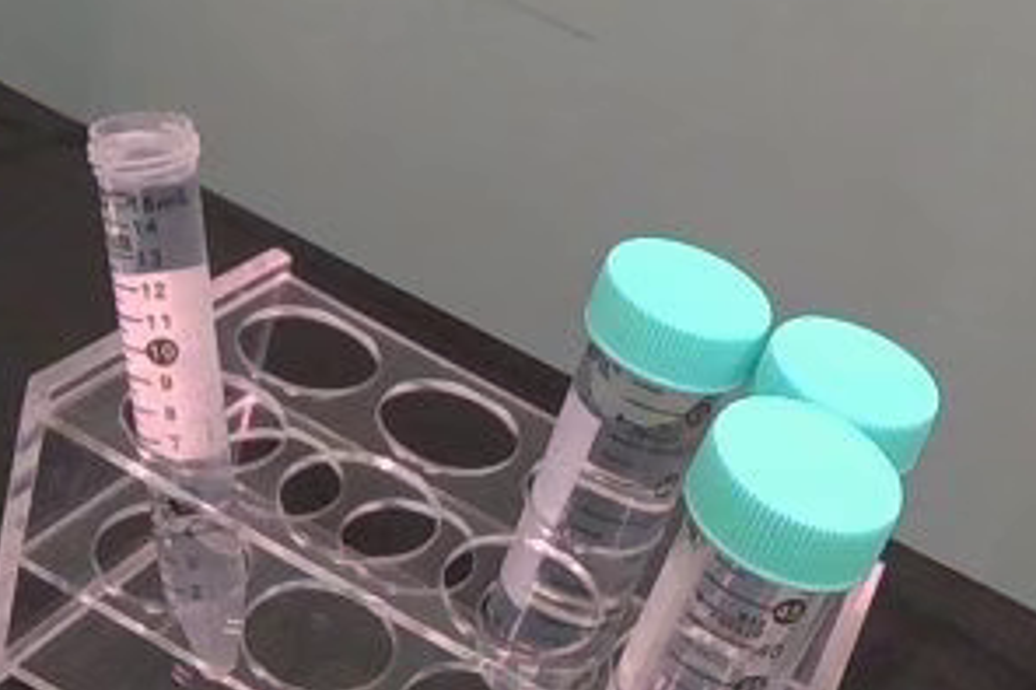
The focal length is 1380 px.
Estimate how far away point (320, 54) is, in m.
0.845
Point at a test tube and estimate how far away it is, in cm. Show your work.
Location: (145, 155)
Opposite edges: (129, 399), (223, 388)
Span in pixels = sqrt((223 - 129)**2 + (399 - 388)**2) = 95 px
Actual span ~ 1.6 cm
Distance = focal length * actual span / span in pixels = 1380 * 1.6 / 95 = 23.2 cm
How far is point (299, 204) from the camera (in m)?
0.890
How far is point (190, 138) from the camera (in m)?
0.242
